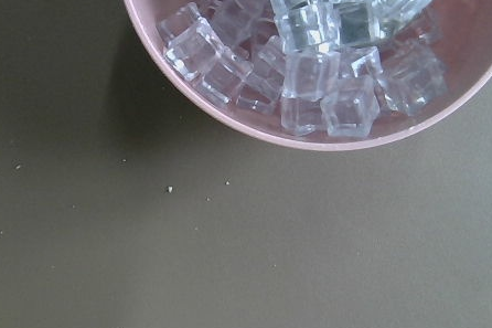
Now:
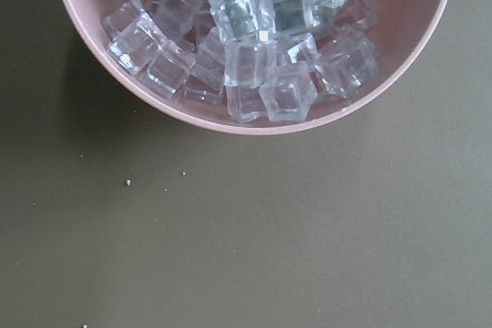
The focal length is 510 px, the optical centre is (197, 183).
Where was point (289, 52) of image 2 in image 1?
[353, 65]
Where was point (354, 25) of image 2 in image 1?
[418, 40]
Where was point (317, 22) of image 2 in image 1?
[383, 35]
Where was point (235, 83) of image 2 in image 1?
[294, 94]
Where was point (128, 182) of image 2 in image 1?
[170, 189]
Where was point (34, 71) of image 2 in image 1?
[81, 71]
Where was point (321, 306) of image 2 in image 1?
out of view
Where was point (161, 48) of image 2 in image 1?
[219, 54]
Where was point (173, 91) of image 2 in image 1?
[226, 99]
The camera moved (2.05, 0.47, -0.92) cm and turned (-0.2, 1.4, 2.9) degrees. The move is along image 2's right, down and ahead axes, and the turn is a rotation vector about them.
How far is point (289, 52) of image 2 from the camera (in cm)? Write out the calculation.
Match in image 1: (353, 65)
Lens distortion: small
Corrected for the turn = (353, 65) rotated by (0.2, -1.4, -2.9) degrees = (333, 57)
Shift in x = 333 − 289 = 44 px
Pixels from centre = 333 − 197 = 136 px
Depth = (focal length × move right − pixels from centre × move ahead) / shift = (510 × 2.05 − 136 × (-0.92)) / 44 = (1045.5 − (-125.12)) / 44 = 1170.62 / 44 = 26.6 cm
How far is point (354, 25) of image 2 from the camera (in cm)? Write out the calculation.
Match in image 1: (418, 40)
Lens distortion: small
Corrected for the turn = (418, 40) rotated by (0.2, -1.4, -2.9) degrees = (396, 29)
Shift in x = 396 − 354 = 42 px
Pixels from centre = 396 − 197 = 199 px
Depth = (focal length × move right − pixels from centre × move ahead) / shift = (510 × 2.05 − 199 × (-0.92)) / 42 = (1045.5 − (-183.08)) / 42 = 1228.58 / 42 = 29.3 cm
